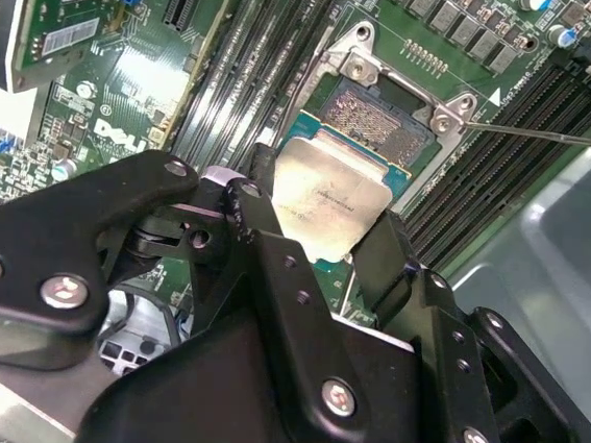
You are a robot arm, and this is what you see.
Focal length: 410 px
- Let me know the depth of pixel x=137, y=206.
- About 8.7 centimeters from the camera.
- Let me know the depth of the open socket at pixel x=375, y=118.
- About 18.6 centimeters from the camera.
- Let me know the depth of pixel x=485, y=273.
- About 22.0 centimeters from the camera.
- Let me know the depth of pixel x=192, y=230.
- About 10.4 centimeters from the camera.
